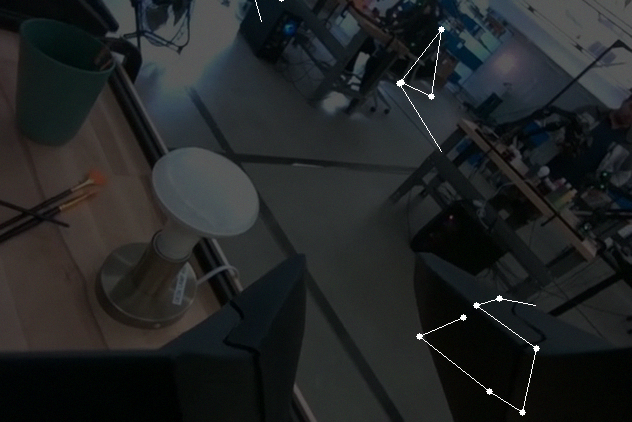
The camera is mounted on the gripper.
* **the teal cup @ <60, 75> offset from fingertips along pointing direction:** 31.4 cm
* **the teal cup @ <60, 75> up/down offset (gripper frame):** 4.7 cm up
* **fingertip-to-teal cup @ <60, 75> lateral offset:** 29.1 cm left
